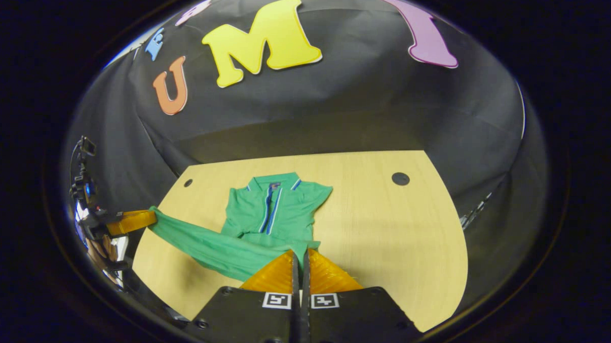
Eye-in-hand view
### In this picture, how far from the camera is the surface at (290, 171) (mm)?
533 mm.

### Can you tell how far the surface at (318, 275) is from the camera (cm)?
8.9 cm.

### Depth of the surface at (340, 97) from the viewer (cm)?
37.8 cm.

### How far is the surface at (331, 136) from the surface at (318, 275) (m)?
0.461 m.

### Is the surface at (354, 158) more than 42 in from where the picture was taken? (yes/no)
No.

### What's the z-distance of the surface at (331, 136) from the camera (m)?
0.495 m.

